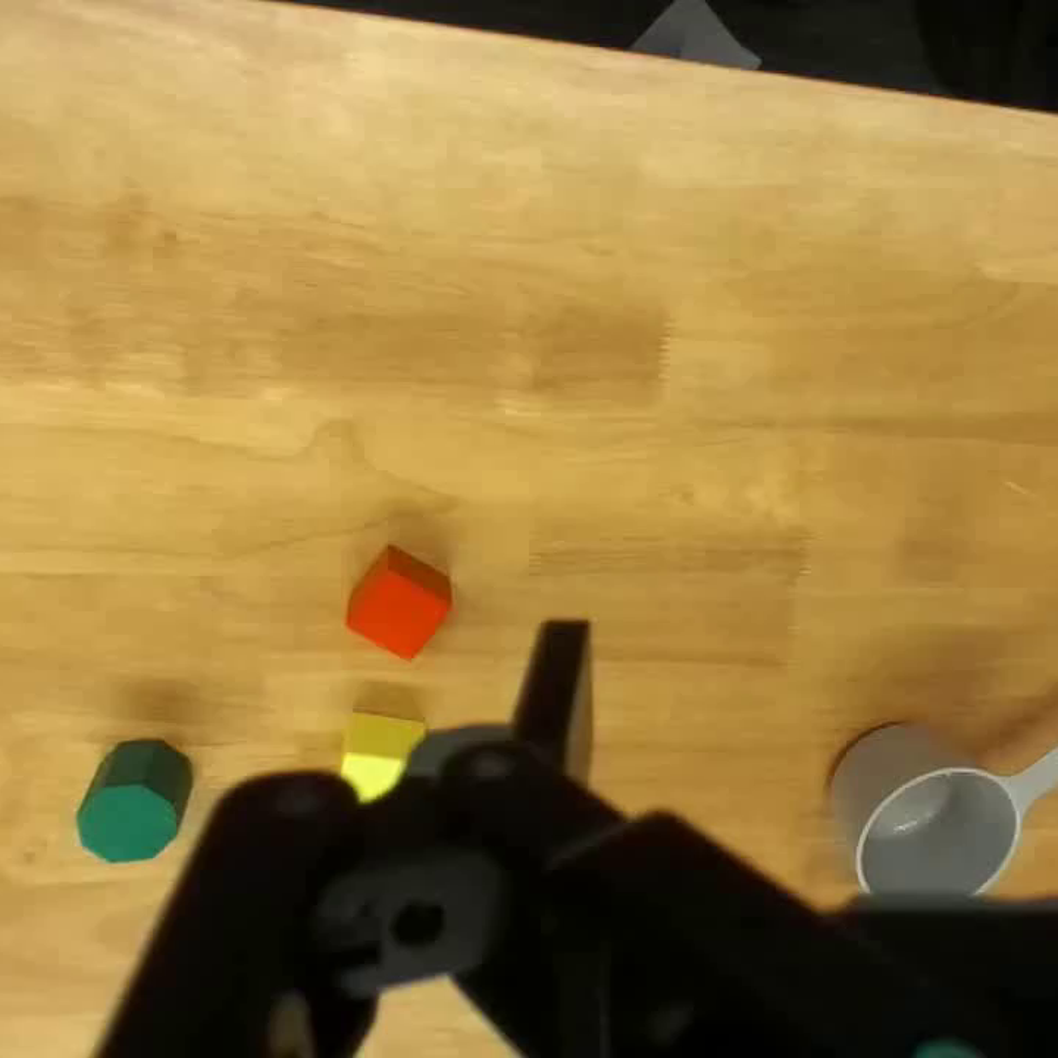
Operator: With col = int(2 * x / width), which index would the gray pot at (883,772) get, column 0 or column 1?
Robot: column 1
Operator: To bring the yellow block at (375,745) horizontally closer to the eight-sided green block at (132,803), is moving it rightward in the image the wrong way?
Robot: yes
Operator: From the camera's view, the space between the red-orange block at (398,604) and the eight-sided green block at (132,803) lies on which side of the red-orange block at (398,604), right or left?
Robot: left
Operator: In an upside-down mirrored copy of this picture, flipped only top to bottom, which half holds the part of the gray pot at (883,772): right or left?
Robot: right
